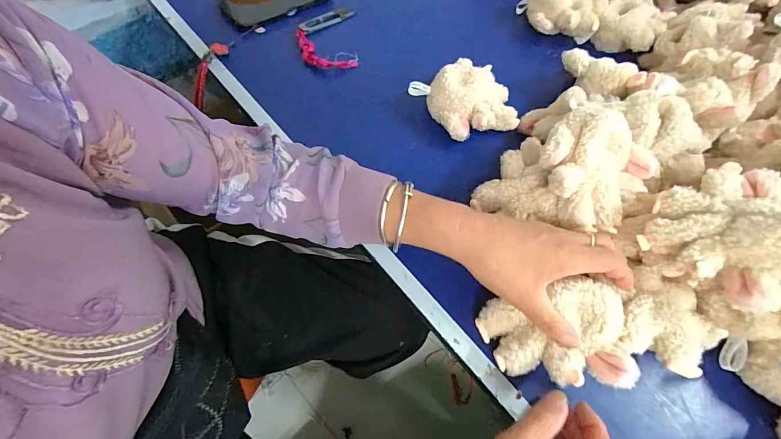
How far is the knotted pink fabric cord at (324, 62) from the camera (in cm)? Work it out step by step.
Endpoints: (295, 32), (358, 65)
Physical size ~ 10.3 cm
Size in the image = sqrt((358 - 295)**2 + (65 - 32)**2) = 71 px
Focal length ~ 360 px
Distance = focal length * physical size / size in the image = 360 * 10.3 / 71 = 52.2 cm
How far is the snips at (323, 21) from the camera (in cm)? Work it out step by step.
Endpoints: (302, 30), (352, 10)
Physical size ~ 8.5 cm
Size in the image = sqrt((352 - 302)**2 + (30 - 10)**2) = 54 px
Distance = focal length * physical size / size in the image = 360 * 8.5 / 54 = 56.7 cm
